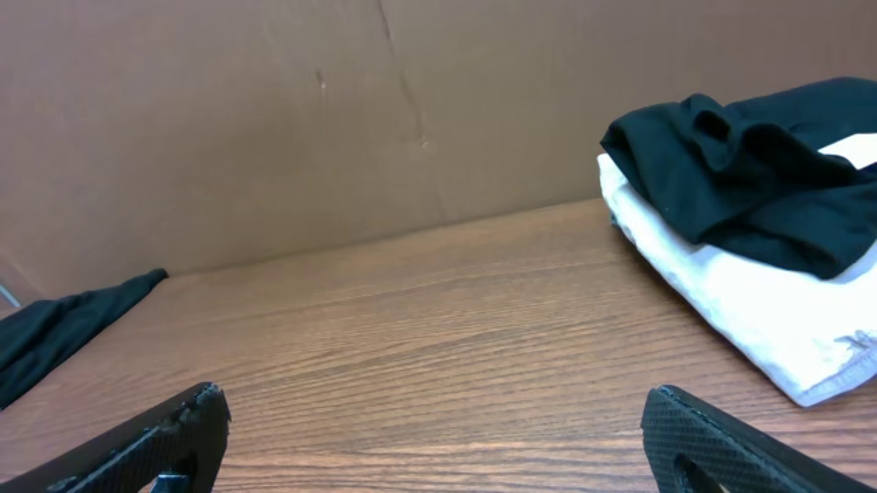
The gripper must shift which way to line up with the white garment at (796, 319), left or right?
I'd say right.
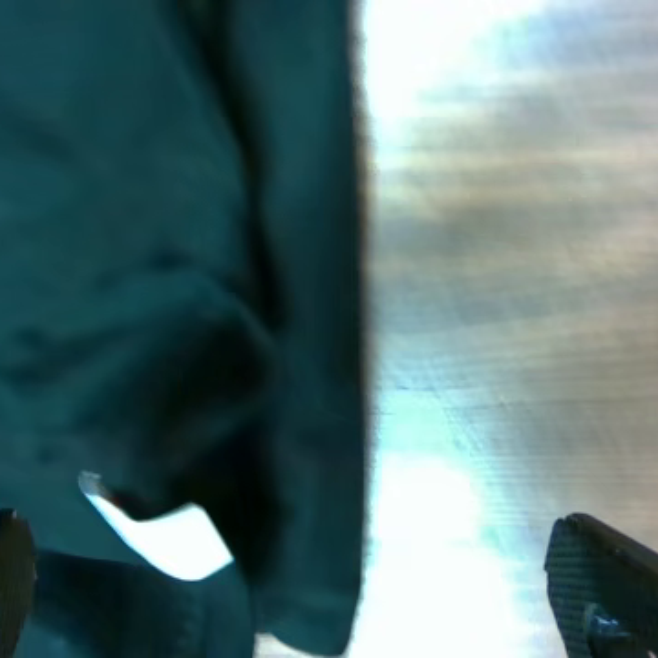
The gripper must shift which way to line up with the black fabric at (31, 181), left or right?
I'd say left.
